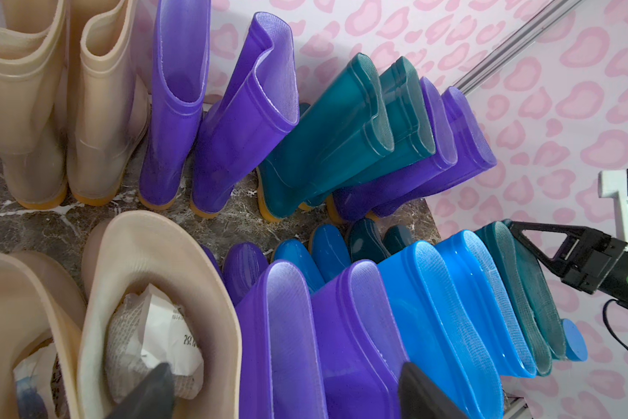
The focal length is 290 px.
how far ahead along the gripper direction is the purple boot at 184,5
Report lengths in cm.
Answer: 26.3 centimetres
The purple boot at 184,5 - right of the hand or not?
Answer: no
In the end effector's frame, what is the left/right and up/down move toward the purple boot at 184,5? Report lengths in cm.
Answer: left: 9.4 centimetres / up: 13.2 centimetres
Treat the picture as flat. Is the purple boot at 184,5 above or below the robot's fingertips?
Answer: above
